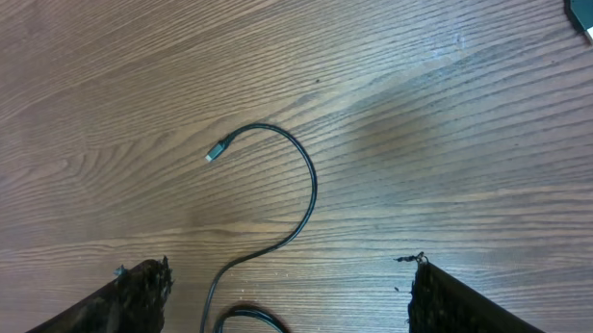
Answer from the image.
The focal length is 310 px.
- farther item, the point at (120,117) vs the point at (300,115): the point at (120,117)
- more distant of the point at (576,262) / the point at (68,111): the point at (68,111)
- camera range to the point at (294,218): 0.33 m
